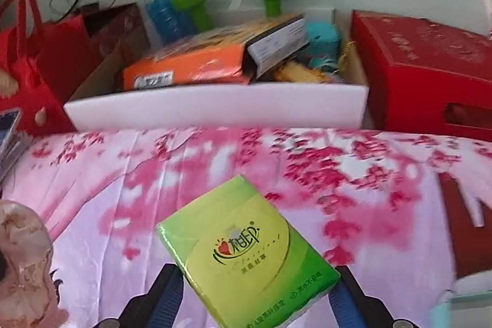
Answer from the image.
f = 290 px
Does the green tissue pack @ (248, 261) measure less than 7.3 cm from side to side? (yes/no)
Answer:
yes
Estimate how far from the lens the white tray @ (479, 309) is. In cm, please. Leave out the unit.
Answer:
16.8
